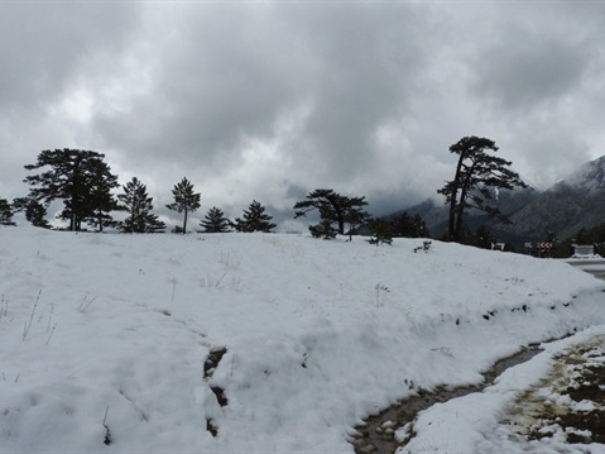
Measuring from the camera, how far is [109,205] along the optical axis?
136 ft

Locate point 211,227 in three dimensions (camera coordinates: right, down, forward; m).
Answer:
(-16.34, 0.01, 73.59)

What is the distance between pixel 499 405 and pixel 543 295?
32.3 feet

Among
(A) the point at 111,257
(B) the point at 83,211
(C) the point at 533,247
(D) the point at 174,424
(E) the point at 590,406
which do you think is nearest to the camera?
(D) the point at 174,424

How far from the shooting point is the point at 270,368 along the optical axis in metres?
6.78

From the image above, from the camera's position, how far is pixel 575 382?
7.77 m

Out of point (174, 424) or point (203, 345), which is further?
point (203, 345)

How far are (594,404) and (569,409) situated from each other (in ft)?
1.48

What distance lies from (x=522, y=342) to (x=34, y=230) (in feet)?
61.7

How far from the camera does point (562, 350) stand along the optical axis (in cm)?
1017

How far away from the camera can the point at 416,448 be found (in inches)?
222

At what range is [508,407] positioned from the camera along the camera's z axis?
6804 mm

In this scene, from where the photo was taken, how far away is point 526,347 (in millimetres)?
10869

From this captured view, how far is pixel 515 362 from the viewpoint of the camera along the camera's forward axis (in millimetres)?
9664

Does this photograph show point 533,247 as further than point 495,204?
Yes

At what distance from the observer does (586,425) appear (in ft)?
19.3

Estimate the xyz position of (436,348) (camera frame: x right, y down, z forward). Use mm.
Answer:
(3180, 2874, 9434)

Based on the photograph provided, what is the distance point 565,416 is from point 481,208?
2747cm

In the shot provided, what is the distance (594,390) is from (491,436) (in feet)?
9.60

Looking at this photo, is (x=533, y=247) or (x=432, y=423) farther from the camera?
(x=533, y=247)

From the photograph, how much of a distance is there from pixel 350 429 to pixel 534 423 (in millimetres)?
2906

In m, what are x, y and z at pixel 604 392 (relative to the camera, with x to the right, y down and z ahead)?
(5.44, 2.98, 7.04)

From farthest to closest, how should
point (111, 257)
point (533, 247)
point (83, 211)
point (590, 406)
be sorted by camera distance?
point (533, 247), point (83, 211), point (111, 257), point (590, 406)
